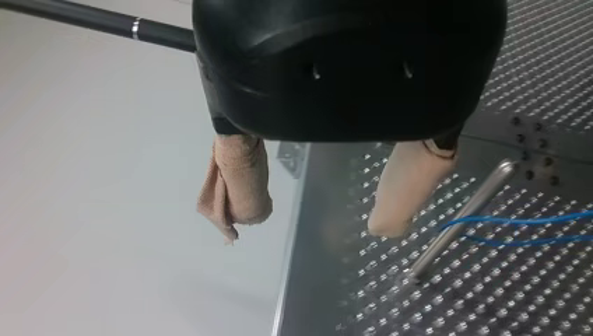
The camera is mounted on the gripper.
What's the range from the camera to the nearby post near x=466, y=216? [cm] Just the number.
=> 30.3
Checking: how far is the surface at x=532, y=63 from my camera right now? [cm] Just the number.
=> 64.2
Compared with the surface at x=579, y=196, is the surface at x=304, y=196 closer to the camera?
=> Yep
